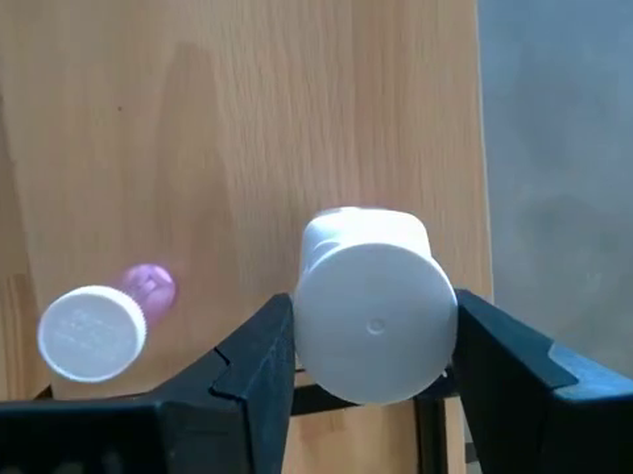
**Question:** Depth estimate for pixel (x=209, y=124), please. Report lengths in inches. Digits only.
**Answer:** 6.9

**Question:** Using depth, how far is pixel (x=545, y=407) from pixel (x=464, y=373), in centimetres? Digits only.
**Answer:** 2.8

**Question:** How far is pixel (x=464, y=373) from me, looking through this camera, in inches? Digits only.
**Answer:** 3.5

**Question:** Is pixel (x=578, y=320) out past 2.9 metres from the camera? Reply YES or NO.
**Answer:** NO

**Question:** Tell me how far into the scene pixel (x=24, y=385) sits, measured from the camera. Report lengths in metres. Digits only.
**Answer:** 0.321

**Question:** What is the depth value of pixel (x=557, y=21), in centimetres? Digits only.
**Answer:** 121.5

